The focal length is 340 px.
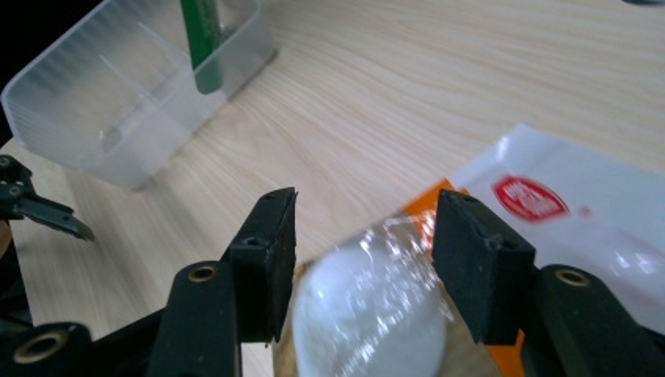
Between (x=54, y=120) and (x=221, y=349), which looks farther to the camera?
(x=54, y=120)

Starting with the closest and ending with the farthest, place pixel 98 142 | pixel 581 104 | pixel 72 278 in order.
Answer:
pixel 581 104
pixel 72 278
pixel 98 142

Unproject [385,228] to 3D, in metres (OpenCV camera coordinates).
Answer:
(0.030, 0.023, 0.194)

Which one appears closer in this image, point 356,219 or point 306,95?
point 356,219

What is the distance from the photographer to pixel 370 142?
263mm

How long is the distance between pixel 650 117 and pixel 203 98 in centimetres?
33.6

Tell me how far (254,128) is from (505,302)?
0.923 ft

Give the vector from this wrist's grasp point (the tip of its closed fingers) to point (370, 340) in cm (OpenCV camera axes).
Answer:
(1.0, 6.6, 5.0)

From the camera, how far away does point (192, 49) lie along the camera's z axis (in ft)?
0.953

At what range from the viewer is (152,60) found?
0.400 m

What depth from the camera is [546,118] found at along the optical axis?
222mm

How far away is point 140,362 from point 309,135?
240 mm

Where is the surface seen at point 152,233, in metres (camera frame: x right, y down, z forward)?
(-0.158, 0.040, 0.300)

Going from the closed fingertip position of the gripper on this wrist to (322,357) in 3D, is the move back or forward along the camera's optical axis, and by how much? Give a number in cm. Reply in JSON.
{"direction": "forward", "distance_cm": 5.2}

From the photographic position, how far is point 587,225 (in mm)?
151

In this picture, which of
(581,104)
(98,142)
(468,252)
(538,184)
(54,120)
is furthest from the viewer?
(98,142)

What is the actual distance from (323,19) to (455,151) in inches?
8.74

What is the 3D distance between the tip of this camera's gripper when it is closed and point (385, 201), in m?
0.125

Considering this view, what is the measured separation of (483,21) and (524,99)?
0.299 ft

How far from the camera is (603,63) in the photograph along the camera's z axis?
0.226m

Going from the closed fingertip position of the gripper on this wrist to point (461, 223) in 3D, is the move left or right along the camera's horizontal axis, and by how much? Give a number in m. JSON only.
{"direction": "right", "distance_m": 0.023}

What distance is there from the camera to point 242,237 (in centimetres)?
7.5

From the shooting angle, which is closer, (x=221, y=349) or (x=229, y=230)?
(x=221, y=349)

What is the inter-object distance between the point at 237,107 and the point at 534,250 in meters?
0.320

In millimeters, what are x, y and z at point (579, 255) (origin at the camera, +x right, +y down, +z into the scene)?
(106, 29, 145)

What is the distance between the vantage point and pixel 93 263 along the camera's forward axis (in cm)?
30.7

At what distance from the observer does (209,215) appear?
0.936 ft
